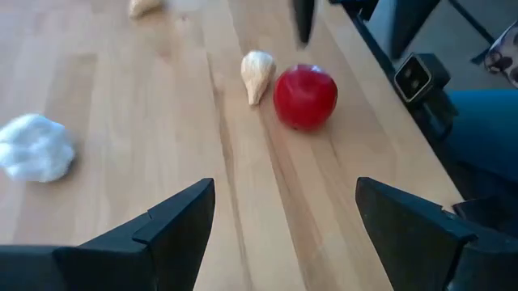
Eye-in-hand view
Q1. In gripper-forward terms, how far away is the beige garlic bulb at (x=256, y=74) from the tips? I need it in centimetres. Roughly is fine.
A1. 22 cm in the pointing direction.

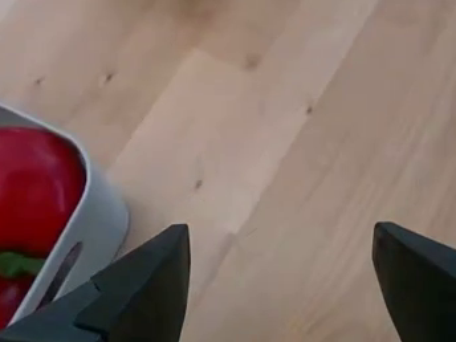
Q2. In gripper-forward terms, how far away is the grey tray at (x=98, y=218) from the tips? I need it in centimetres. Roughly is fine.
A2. 9 cm in the pointing direction.

